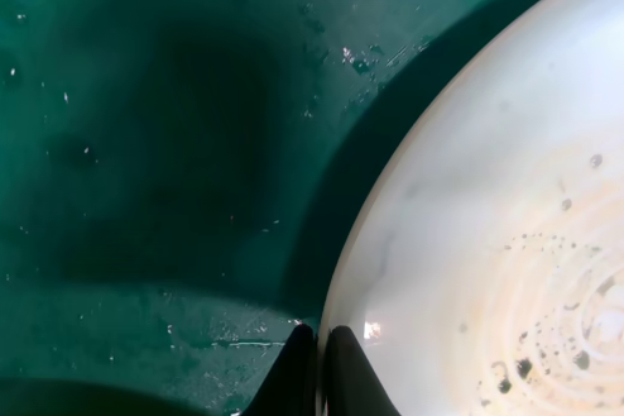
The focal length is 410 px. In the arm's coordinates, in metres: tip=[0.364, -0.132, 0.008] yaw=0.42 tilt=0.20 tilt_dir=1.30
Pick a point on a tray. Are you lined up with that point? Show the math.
Tray: pixel (534, 200)
Spot straight below the gripper: (312, 313)
Error right in the image ≈ 0.061 m
Error up in the image ≈ 0.029 m
Image right, in the arm's axes = (cos(yaw), sin(yaw)) = (cos(0.42), sin(0.42)) = (0.913, 0.408)
Image up, in the arm's axes = (-sin(yaw), cos(yaw)) = (-0.408, 0.913)
Move = error right × image right + error up × image up = 0.061 × (0.913, 0.408) + 0.029 × (-0.408, 0.913) = (0.044, 0.051) m
Goal = tip + move = (0.364, -0.132) + (0.044, 0.051) = (0.408, -0.081) m
Length of the move = √(0.044² + 0.051²) = 0.067 m
Lined up (within 0.02 m)? 0.067 ≥ 0.02, so no
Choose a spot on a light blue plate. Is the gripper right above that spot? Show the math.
Light blue plate: pixel (548, 162)
Spot straight below the gripper: (312, 313)
Error right in the image ≈ 0.063 m
Error up in the image ≈ 0.039 m
Image right, in the arm's axes = (cos(yaw), sin(yaw)) = (cos(0.42), sin(0.42)) = (0.913, 0.408)
Image up, in the arm's axes = (-sin(yaw), cos(yaw)) = (-0.408, 0.913)
Move = error right × image right + error up × image up = 0.063 × (0.913, 0.408) + 0.039 × (-0.408, 0.913) = (0.042, 0.061) m
Goal = tip + move = (0.364, -0.132) + (0.042, 0.061) = (0.406, -0.071) m
Length of the move = √(0.042² + 0.061²) = 0.074 m
Lined up (within 0.02 m)? 0.074 ≥ 0.02, so no
